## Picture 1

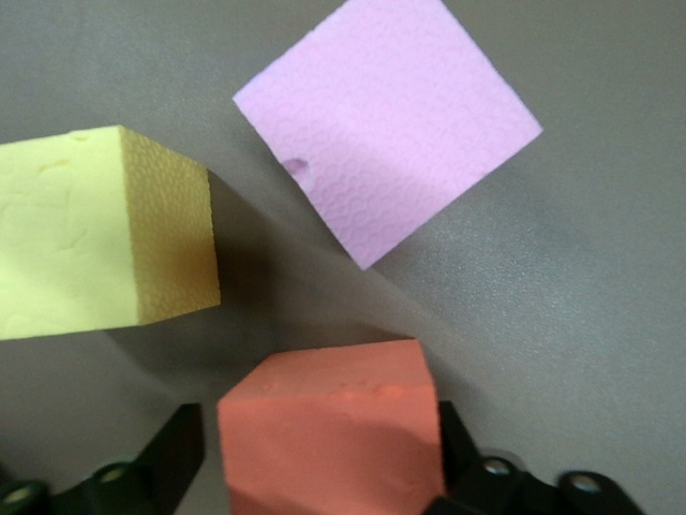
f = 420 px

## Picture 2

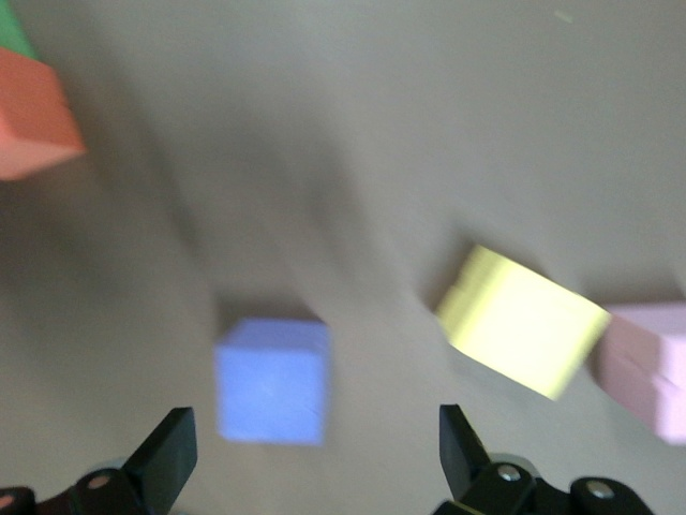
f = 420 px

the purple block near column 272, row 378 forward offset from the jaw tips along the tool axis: 75 mm
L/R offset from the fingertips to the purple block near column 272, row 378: 31 mm left
